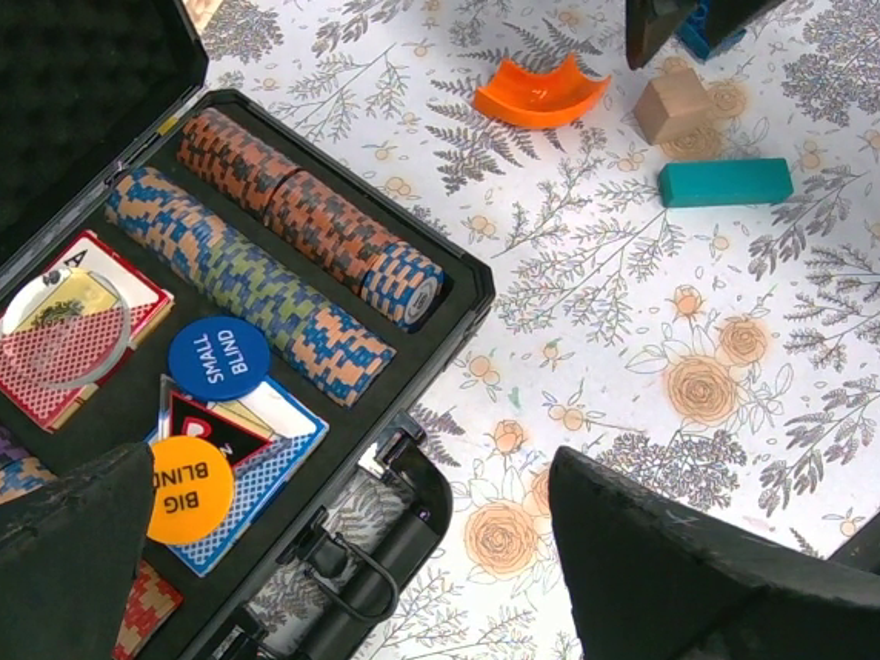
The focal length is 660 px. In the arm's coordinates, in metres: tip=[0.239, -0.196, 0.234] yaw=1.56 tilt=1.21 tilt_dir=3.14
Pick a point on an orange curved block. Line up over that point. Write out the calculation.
Orange curved block: at (531, 100)
Spot straight below the gripper: (360, 544)
Gap right in the image ≈ 0.114 m
Gap up in the image ≈ 0.283 m
Image right, in the arm's axes = (cos(yaw), sin(yaw)) = (cos(1.56), sin(1.56)) = (0.011, 1.000)
Image up, in the arm's axes = (-sin(yaw), cos(yaw)) = (-1.000, 0.011)
Move = gap right × image right + gap up × image up = 0.114 × (0.011, 1.000) + 0.283 × (-1.000, 0.011) = (-0.282, 0.117) m
Goal = tip + move = (0.239, -0.196) + (-0.282, 0.117) = (-0.043, -0.079) m
Distance to move = √((-0.282)² + 0.117²) = 0.305 m
Already lined up (within 0.02 m)? 0.305 ≥ 0.02, so no
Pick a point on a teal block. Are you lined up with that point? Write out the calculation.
Teal block: at (739, 180)
Spot straight below the gripper: (360, 544)
Gap right in the image ≈ 0.236 m
Gap up in the image ≈ 0.218 m
Image right, in the arm's axes = (cos(yaw), sin(yaw)) = (cos(1.56), sin(1.56)) = (0.011, 1.000)
Image up, in the arm's axes = (-sin(yaw), cos(yaw)) = (-1.000, 0.011)
Move = gap right × image right + gap up × image up = 0.236 × (0.011, 1.000) + 0.218 × (-1.000, 0.011) = (-0.215, 0.238) m
Goal = tip + move = (0.239, -0.196) + (-0.215, 0.238) = (0.024, 0.042) m
Distance to move = √((-0.215)² + 0.238²) = 0.321 m
Lined up (within 0.02 m)? 0.321 ≥ 0.02, so no
